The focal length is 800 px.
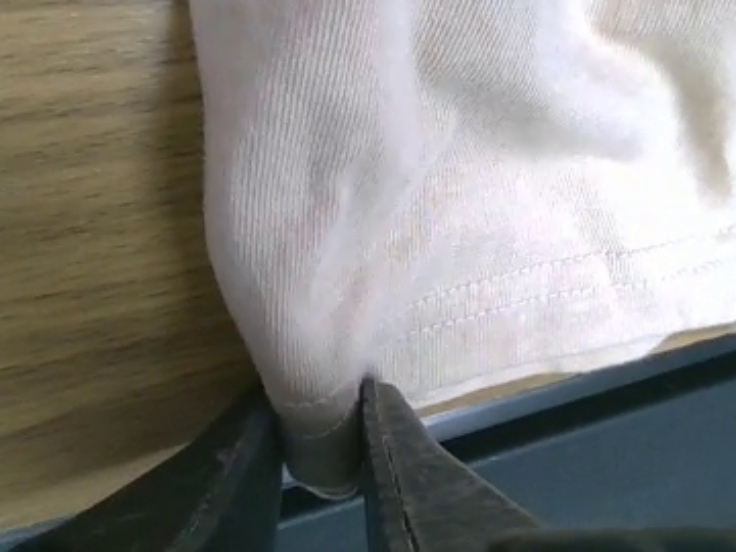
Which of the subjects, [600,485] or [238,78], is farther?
[600,485]

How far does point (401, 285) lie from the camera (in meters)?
0.13

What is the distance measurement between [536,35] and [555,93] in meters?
0.01

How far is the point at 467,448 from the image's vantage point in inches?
7.59

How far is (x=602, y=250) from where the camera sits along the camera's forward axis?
15.2 centimetres

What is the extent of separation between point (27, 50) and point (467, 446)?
13.5 centimetres

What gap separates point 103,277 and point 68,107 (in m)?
0.03

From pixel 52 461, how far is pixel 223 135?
0.07m

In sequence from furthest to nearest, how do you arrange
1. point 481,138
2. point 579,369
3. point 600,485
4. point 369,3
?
point 600,485, point 579,369, point 481,138, point 369,3

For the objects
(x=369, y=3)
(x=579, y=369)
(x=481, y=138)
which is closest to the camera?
(x=369, y=3)

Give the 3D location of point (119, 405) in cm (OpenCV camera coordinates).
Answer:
(-4.3, 2.2, 13.5)

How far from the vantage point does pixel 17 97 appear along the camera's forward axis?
10.0 centimetres

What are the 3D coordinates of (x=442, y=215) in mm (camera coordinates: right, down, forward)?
(12, -10, 132)

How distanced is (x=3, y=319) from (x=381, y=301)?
0.06 metres

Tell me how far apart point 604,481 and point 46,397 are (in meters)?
0.16

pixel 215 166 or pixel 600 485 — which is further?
pixel 600 485

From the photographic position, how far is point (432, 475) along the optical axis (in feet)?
0.32

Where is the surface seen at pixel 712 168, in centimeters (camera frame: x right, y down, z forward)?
(6.7, -2.1, 15.7)

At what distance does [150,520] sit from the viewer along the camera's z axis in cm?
8.2

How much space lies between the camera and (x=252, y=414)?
125 millimetres

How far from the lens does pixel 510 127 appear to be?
129mm

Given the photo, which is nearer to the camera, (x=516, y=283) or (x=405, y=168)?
(x=405, y=168)

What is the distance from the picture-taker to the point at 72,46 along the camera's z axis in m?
0.10
